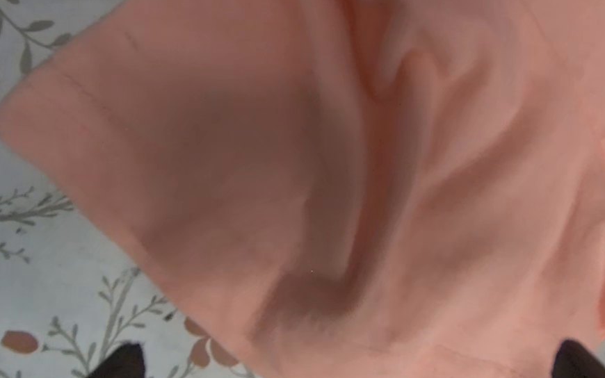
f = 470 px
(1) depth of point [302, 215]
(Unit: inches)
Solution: About 5.5 inches from the camera.
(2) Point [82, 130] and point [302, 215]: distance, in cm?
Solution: That's roughly 6.3 centimeters.
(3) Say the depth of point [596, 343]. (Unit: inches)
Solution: About 6.4 inches.
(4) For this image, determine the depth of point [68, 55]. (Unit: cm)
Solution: Estimated at 12.4 centimeters.
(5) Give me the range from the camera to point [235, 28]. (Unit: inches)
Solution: It's 5.0 inches away.
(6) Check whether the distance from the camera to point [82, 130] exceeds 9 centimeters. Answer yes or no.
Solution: Yes
